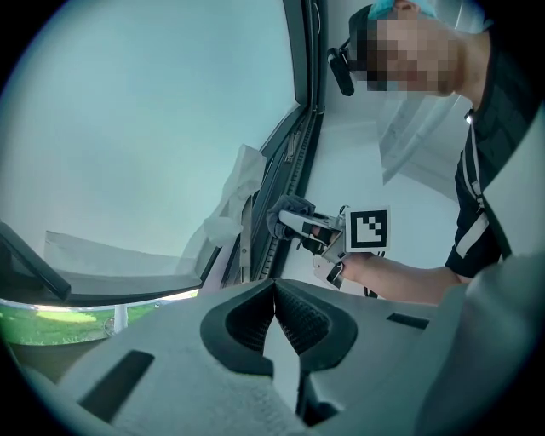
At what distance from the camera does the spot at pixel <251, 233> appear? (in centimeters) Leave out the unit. 35
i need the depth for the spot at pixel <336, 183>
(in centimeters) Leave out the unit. 39
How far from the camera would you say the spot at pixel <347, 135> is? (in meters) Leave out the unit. 0.44
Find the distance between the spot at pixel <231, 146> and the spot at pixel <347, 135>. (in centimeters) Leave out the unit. 47
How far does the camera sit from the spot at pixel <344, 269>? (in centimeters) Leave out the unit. 21
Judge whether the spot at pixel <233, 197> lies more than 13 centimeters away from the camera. Yep
